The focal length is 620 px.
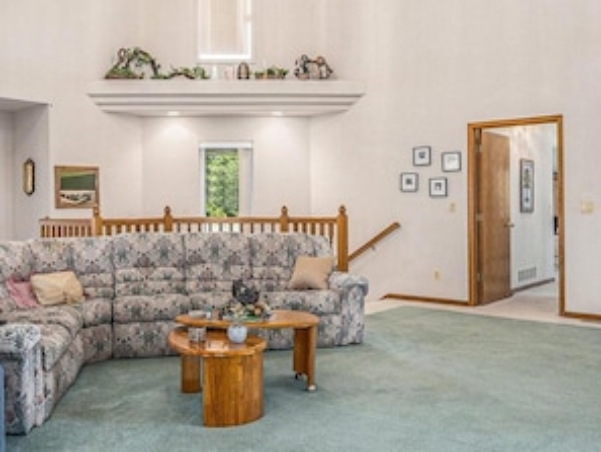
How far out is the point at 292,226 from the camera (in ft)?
28.1

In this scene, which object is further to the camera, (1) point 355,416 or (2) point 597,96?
(2) point 597,96

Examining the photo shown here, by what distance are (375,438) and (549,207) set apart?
26.6 feet

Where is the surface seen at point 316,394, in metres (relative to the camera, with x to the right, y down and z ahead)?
(0.10, 1.15, 4.35)

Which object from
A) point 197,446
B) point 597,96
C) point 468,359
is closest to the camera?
point 197,446

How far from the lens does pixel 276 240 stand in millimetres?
6323

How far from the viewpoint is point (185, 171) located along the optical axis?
9.55 metres

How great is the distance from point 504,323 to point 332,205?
335 centimetres

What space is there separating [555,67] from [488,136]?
3.95 ft

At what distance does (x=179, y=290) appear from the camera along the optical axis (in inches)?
231

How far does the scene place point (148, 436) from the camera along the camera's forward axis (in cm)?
345

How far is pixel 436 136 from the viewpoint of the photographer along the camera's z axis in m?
8.44

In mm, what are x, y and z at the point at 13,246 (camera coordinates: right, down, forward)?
(-2506, 172, 5243)

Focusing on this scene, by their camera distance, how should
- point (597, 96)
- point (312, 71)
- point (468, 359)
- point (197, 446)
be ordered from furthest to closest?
point (312, 71), point (597, 96), point (468, 359), point (197, 446)

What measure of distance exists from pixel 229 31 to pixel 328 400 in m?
6.83

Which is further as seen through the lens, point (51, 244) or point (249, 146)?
point (249, 146)

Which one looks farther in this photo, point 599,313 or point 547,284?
point 547,284

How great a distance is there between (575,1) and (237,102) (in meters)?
4.39

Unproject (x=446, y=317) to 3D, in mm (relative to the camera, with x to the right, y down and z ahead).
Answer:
(1649, 1040, 7345)

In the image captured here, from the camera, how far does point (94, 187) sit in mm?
8663

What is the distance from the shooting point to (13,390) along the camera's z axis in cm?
341

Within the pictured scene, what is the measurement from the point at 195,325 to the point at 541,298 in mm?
6183

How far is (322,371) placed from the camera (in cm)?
493
